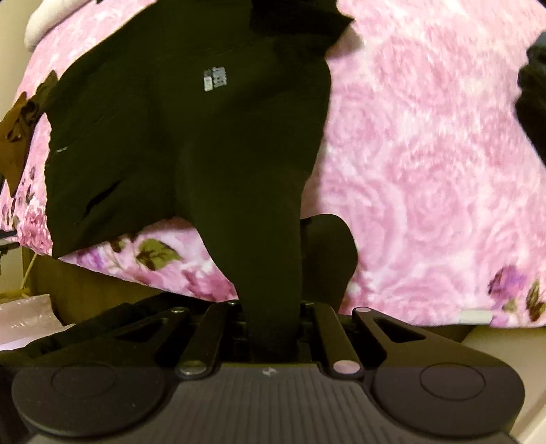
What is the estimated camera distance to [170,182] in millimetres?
311

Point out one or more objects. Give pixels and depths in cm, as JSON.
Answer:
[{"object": "blanket", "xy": [428, 153], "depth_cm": 24.9}]

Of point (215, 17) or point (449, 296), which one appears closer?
point (449, 296)

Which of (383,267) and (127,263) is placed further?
(127,263)

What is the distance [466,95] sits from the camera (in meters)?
0.235

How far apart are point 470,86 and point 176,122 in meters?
0.389

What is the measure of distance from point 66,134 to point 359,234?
22.39 inches

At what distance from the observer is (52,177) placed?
388 millimetres

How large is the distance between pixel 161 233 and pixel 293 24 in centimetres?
32.8

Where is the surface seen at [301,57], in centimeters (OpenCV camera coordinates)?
(3.6, -20.6, 27.8)

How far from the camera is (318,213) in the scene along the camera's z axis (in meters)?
0.270

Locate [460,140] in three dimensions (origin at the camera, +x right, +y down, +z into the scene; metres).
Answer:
(0.220, -0.099, 0.238)

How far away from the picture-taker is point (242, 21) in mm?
302

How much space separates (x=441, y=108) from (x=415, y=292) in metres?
0.219

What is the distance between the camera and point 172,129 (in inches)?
12.01

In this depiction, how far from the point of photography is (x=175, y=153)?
0.306m

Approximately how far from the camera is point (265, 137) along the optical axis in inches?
9.56
